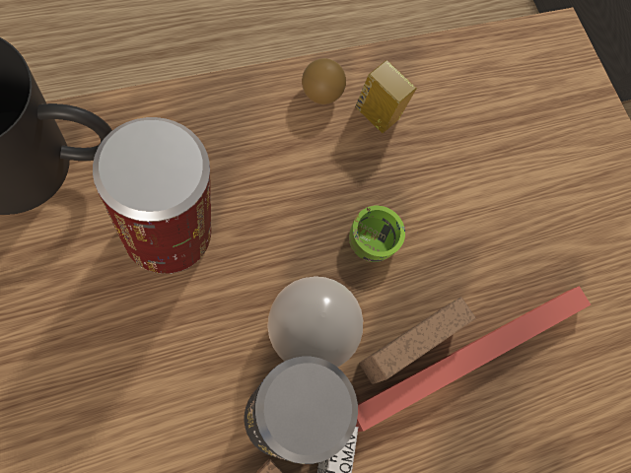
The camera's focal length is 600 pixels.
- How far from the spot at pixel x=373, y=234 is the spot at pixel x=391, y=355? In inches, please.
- approx. 4.2 inches
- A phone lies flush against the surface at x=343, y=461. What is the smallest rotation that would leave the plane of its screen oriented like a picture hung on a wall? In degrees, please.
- approx. 90°
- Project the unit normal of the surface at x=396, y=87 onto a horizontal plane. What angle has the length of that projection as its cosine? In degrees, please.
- approx. 90°
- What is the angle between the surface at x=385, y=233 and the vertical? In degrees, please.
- approx. 89°
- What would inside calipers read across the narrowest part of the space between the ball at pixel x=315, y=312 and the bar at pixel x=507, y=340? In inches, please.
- approx. 1.2 inches
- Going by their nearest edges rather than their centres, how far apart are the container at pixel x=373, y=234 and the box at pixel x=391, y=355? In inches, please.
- approx. 2.1 inches
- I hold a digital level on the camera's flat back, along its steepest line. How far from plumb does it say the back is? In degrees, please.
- approx. 69°
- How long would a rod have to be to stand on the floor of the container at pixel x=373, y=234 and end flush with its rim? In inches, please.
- approx. 0.6 inches
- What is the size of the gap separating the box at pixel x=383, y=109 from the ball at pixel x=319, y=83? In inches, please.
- approx. 0.5 inches
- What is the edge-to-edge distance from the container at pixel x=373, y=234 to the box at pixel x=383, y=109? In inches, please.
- approx. 3.0 inches
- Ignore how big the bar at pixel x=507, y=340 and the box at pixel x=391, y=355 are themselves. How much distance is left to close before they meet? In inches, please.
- approx. 0.3 inches
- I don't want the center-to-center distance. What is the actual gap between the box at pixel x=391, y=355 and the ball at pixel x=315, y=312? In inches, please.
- approx. 0.4 inches
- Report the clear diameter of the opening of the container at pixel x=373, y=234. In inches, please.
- approx. 1.4 inches
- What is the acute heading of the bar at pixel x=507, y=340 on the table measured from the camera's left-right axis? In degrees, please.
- approx. 27°
